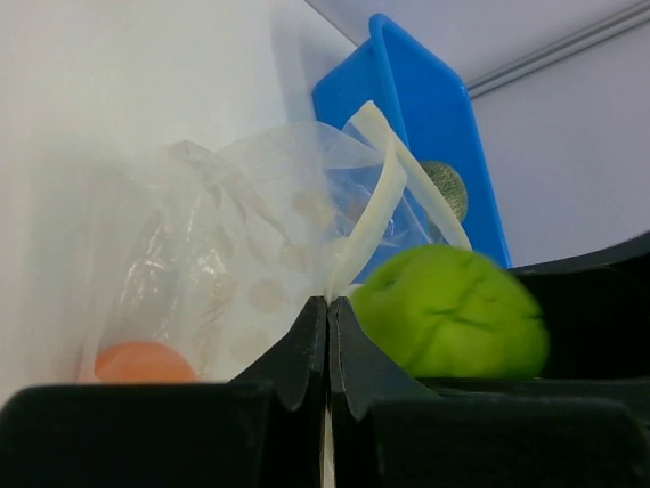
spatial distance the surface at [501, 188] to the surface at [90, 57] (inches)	29
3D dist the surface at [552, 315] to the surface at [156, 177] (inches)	12
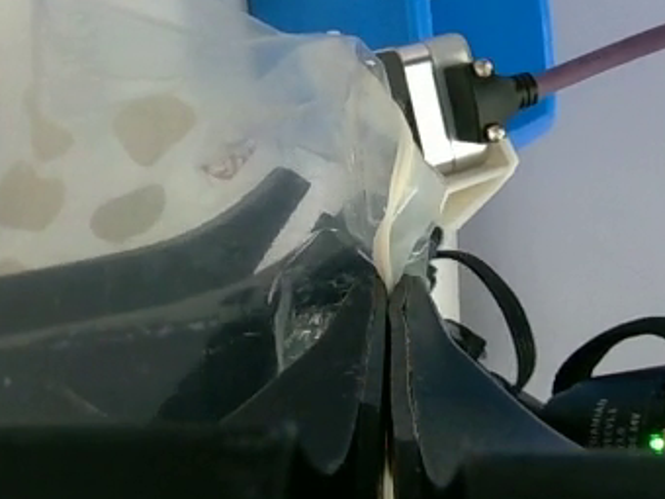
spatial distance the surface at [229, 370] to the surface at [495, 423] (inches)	3
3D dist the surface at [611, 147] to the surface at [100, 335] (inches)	27
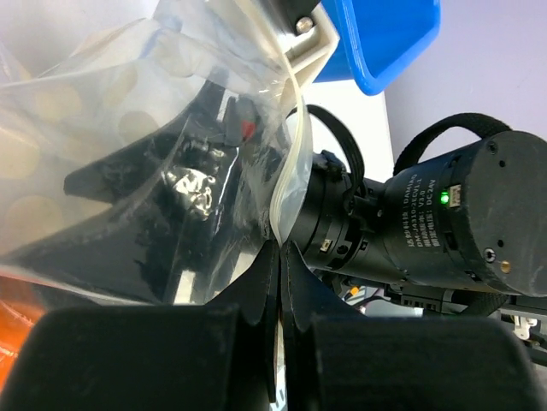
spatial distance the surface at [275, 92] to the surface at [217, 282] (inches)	3
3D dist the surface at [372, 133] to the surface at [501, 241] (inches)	21
